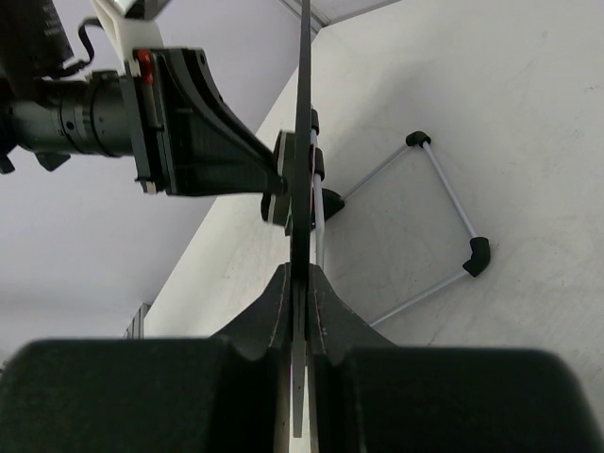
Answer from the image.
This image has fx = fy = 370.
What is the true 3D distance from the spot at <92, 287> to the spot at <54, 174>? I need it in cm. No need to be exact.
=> around 25 centimeters
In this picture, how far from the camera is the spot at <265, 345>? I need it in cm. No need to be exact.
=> around 7 centimeters
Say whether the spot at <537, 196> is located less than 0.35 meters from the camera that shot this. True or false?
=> true
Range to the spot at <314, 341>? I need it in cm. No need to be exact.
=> around 8 centimeters
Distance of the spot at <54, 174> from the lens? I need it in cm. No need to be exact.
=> around 68 centimeters
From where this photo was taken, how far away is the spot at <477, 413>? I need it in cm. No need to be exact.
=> around 3 centimeters
